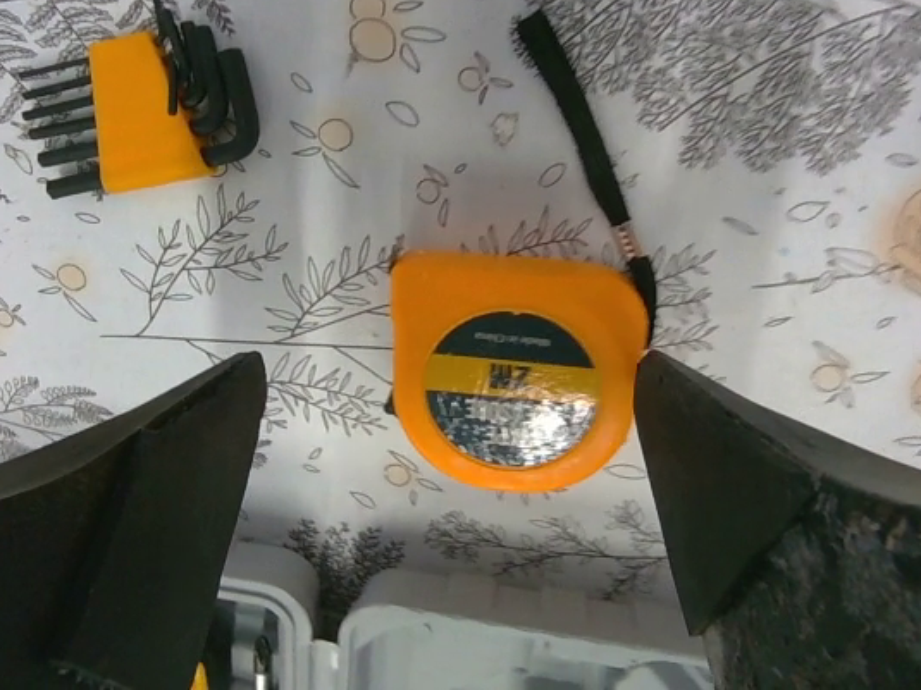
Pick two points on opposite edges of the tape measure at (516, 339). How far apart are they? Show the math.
Real size: about 5.7 cm
Endpoints: (504, 490), (523, 258)
Size in pixels = sqrt((523 - 504)^2 + (490 - 258)^2) = 233 px
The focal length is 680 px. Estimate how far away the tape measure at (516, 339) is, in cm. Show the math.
Depth = focal length * real size / size in pixels = 680 * 5.7 / 233 = 16.6 cm
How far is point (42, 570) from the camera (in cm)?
7.0
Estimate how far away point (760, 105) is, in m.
0.151
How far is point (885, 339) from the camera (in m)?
0.163
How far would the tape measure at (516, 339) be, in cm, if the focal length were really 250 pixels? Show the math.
Depth = focal length * real size / size in pixels = 250 * 5.7 / 233 = 6.1 cm
